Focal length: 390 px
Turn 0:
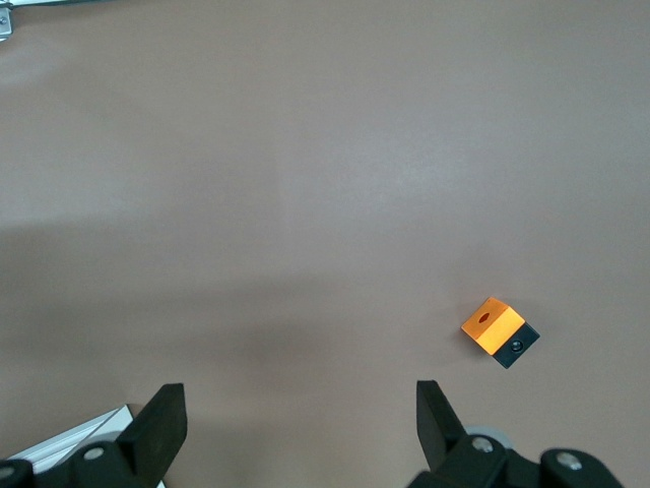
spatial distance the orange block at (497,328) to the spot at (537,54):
16.8 in
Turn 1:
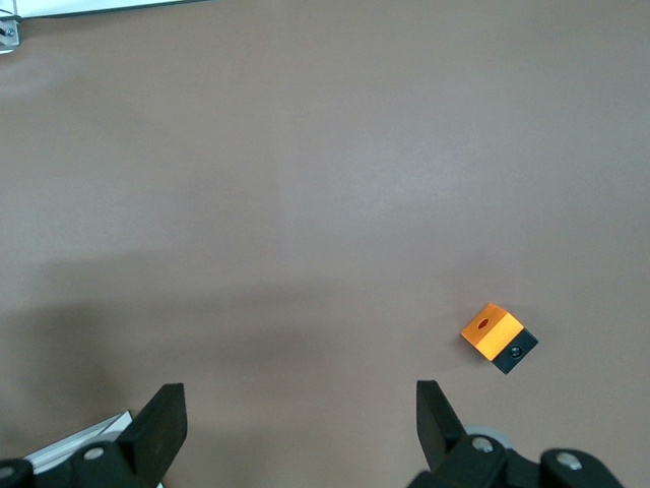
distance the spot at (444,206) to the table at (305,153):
9.5 in
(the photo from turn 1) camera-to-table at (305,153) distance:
25.3 in
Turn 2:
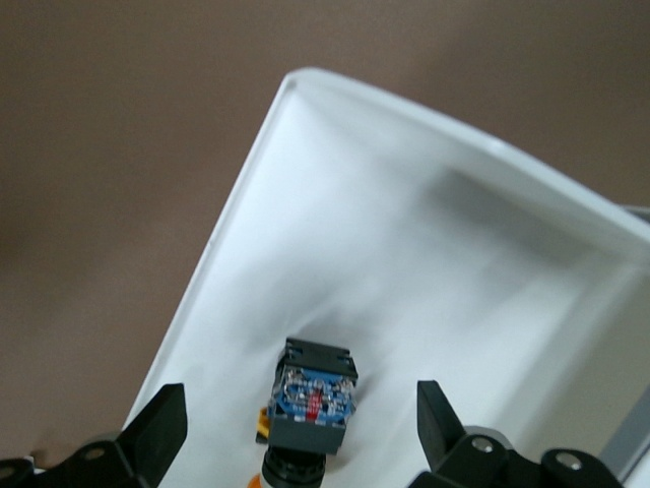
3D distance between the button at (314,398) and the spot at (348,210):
3.4 in
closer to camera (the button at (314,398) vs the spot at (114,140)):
the button at (314,398)
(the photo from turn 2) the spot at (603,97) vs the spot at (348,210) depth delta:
8.2 in
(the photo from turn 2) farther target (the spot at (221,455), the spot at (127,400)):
the spot at (127,400)
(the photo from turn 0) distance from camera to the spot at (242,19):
24.5 in
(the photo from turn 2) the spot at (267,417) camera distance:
7.1 in
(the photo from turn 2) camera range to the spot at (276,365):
7.8 in
